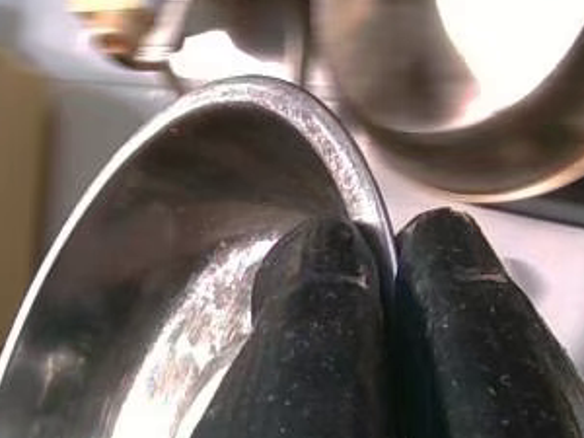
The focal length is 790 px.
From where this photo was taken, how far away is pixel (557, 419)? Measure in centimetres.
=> 6.1
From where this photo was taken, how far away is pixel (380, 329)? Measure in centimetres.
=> 7.4
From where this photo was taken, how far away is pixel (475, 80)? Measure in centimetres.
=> 41.9
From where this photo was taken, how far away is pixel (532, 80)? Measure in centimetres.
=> 39.2
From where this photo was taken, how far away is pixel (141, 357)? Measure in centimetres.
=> 19.6
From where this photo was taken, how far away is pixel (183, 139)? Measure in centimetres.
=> 16.4
